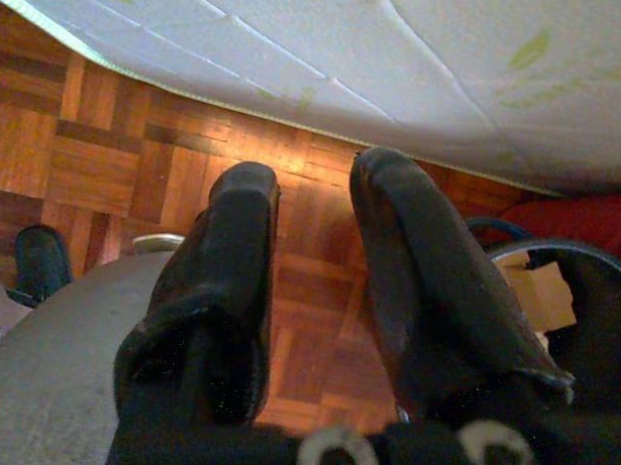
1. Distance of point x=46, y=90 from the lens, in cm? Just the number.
57.5
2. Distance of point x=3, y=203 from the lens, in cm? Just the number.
58.8
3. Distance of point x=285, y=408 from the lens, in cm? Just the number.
70.6
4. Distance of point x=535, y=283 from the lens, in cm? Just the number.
51.4
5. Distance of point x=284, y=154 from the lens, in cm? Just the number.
63.6
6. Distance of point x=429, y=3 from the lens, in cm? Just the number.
23.1
